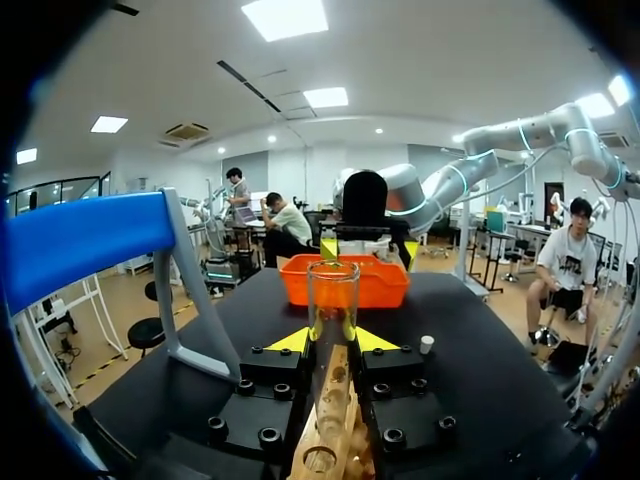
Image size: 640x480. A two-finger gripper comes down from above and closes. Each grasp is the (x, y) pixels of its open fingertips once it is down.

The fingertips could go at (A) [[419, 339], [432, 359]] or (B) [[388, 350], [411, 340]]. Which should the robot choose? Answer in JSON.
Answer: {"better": "A", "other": "misses"}

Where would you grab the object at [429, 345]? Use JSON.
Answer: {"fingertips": [[413, 346], [437, 351]]}

